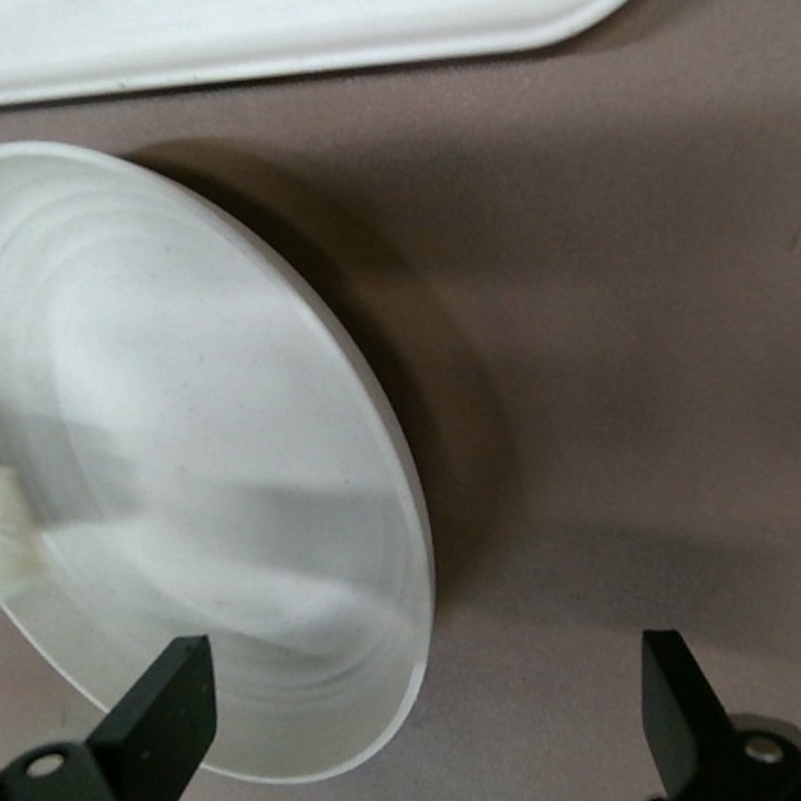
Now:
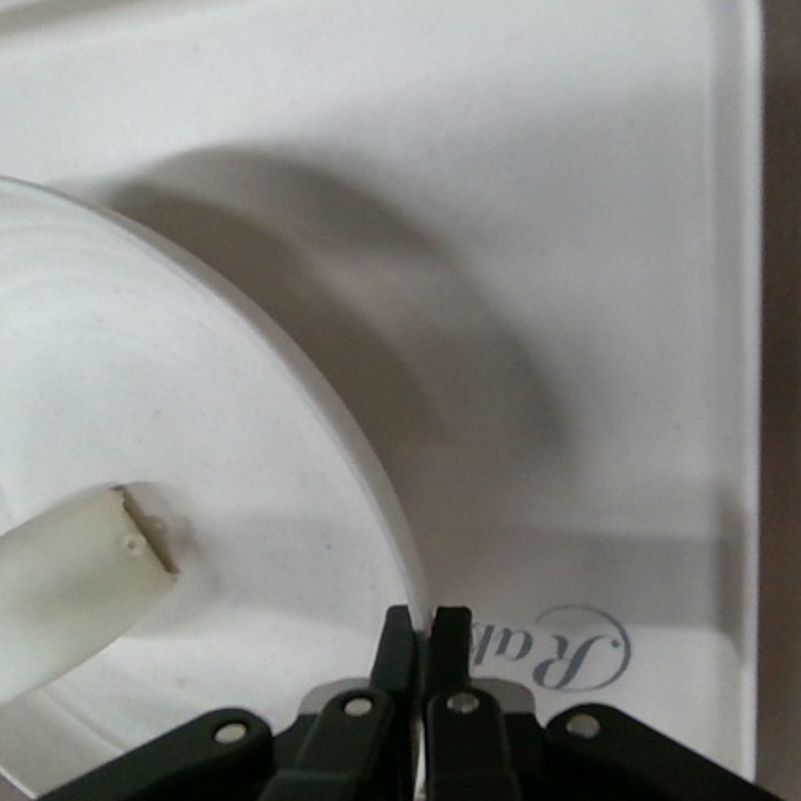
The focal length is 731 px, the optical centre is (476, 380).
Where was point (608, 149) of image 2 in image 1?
out of view
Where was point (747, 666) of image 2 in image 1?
out of view
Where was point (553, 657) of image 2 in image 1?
out of view
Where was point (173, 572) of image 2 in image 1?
out of view
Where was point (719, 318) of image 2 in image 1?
out of view
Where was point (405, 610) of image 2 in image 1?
on the gripper
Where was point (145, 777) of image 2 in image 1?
on the gripper
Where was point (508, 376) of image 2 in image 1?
out of view
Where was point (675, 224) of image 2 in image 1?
out of view
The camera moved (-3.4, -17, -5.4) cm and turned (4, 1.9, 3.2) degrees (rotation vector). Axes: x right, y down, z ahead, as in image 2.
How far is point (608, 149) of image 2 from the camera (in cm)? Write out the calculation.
In image 1: out of view, so can't triangulate
Estimated depth ≈ 14.3 cm
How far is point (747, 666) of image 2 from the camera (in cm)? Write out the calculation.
In image 1: out of view, so can't triangulate
Estimated depth ≈ 16.8 cm
